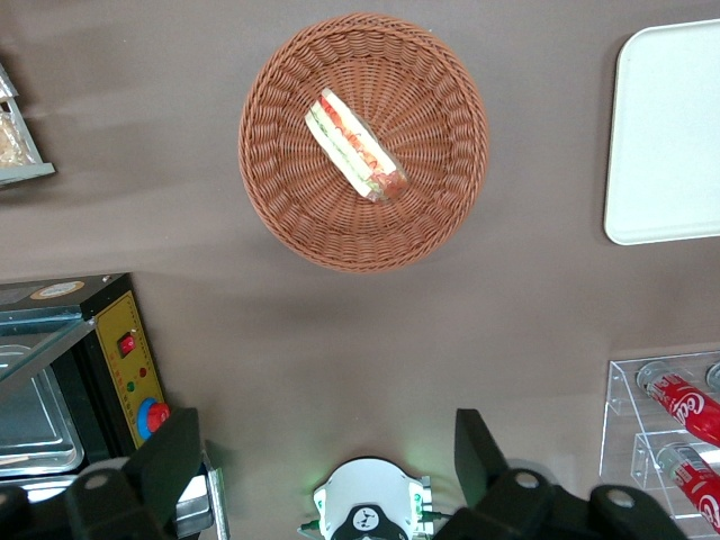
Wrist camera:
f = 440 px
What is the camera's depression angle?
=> Roughly 71 deg.
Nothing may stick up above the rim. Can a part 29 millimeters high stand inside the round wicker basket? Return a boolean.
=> True
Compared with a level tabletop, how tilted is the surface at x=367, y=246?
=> Roughly 51 deg.
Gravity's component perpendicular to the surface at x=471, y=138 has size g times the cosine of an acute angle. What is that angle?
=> Roughly 60 deg.
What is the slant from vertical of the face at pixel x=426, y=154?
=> Roughly 86 deg.
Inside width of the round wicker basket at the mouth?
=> Roughly 274 millimeters.
